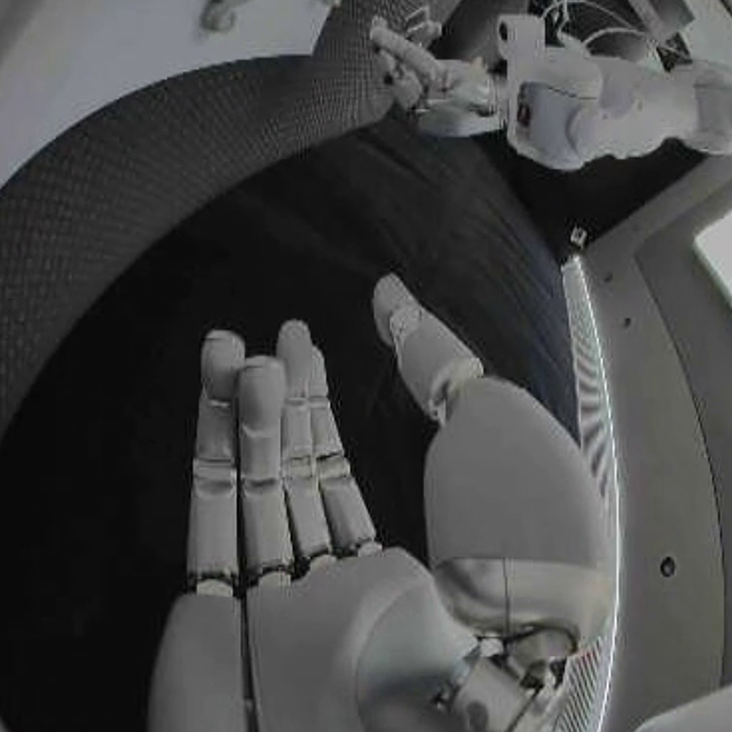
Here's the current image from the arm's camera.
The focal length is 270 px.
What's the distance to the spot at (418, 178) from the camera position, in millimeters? 1279 millimeters.
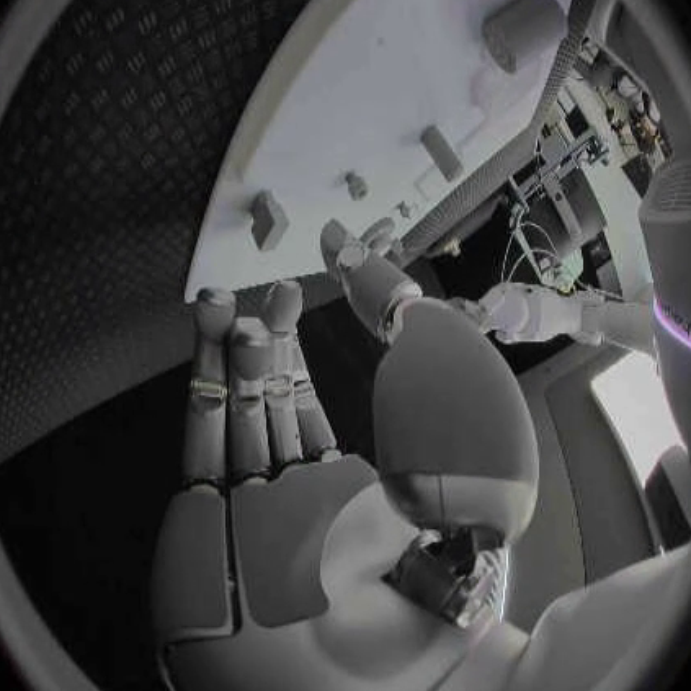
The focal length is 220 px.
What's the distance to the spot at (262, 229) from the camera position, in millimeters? 116 millimeters.
